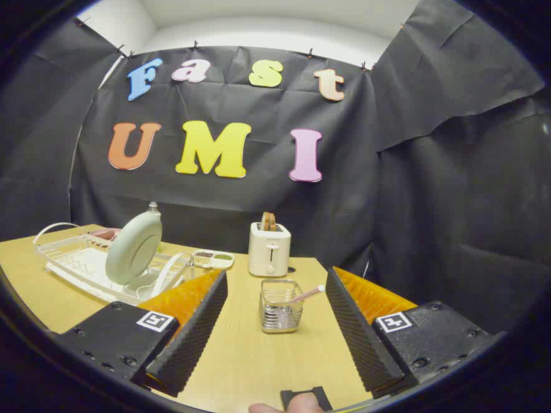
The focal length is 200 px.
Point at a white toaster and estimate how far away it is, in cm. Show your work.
Position in the image: (270, 242)
Edges: (249, 248), (289, 251)
Size in the image = sqrt((289 - 249)**2 + (251 - 248)**2) = 40 px
Physical size ~ 12.3 cm
Distance = focal length * physical size / size in the image = 200 * 12.3 / 40 = 61.5 cm
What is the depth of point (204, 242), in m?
0.870
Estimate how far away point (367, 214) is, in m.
0.954
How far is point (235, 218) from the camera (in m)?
0.901
